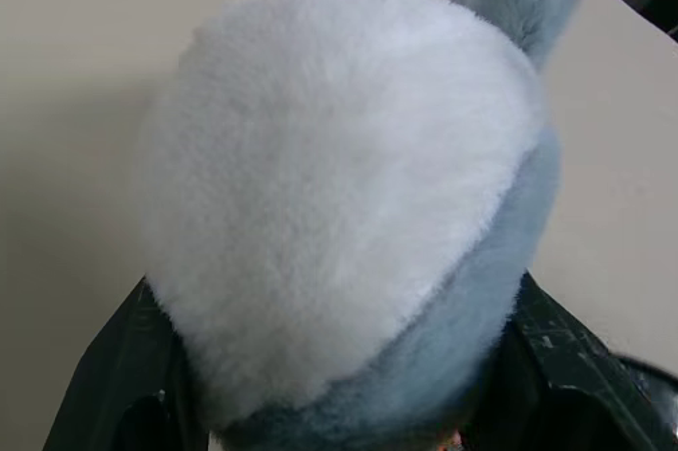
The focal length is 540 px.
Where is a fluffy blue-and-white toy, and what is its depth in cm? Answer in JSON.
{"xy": [353, 199], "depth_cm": 6.0}
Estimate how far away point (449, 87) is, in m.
0.065
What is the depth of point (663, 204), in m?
0.276
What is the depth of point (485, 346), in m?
0.066
